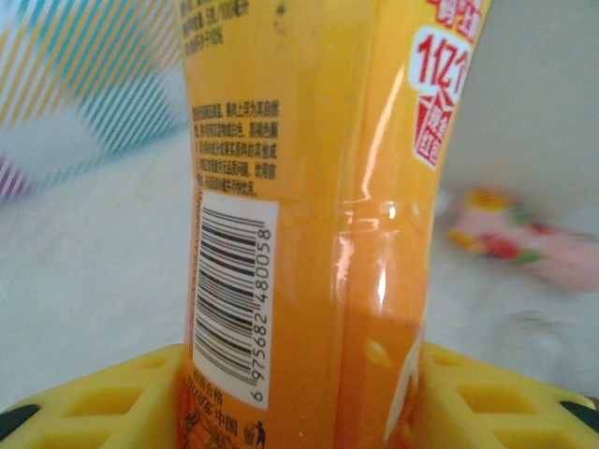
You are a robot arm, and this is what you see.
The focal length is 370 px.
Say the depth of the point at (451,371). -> Relative to the camera, the point at (451,371) sits at a depth of 7.3 centimetres.
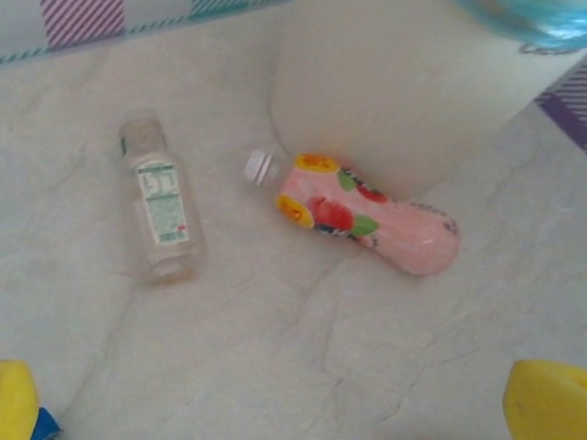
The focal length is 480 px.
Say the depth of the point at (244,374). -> Relative to the camera, the point at (244,374) sits at a depth of 38.8 centimetres.
